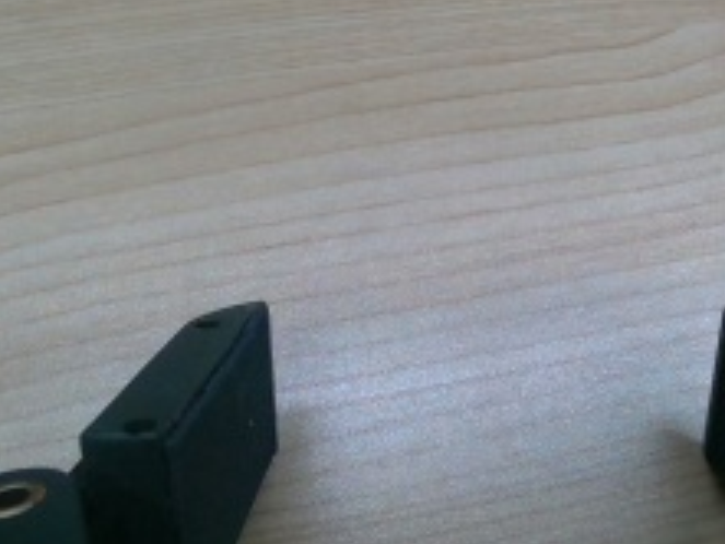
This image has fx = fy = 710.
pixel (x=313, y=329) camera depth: 0.120 metres.
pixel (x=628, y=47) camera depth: 0.150 metres.
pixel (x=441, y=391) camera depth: 0.113 metres.
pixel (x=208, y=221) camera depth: 0.133 metres.
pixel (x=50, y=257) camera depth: 0.131 metres.
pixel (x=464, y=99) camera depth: 0.145 metres.
